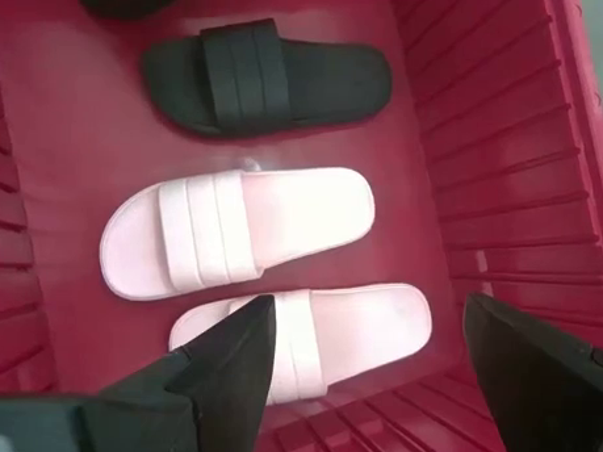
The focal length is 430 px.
Question: Determine the lateral and vertical displacement of the end effector required to align it with the strap at pixel (x=243, y=47) in the gripper's own frame. Measure in inches.
Answer: 3.6 inches left; 3.1 inches up

Question: How far is the pink slide at pixel (x=208, y=227) from my fingertips, in inches?
Answer: 10.7 inches

Question: What's the depth of the dark slide at pixel (x=241, y=83) in this frame, in inches?
Answer: 15.0 inches

Question: Which way must you shift to be aligned with the dark slide at pixel (x=241, y=83): left or right?
Answer: left

Question: What's the along-axis gap between the gripper tips and the strap at pixel (x=243, y=47), in inches?
Answer: 12.7 inches

Question: Give the up/down error between the gripper's forward axis and the dark slide at pixel (x=241, y=83), measured in the wrist camera view. Measure in inches.
Answer: 1.9 inches up

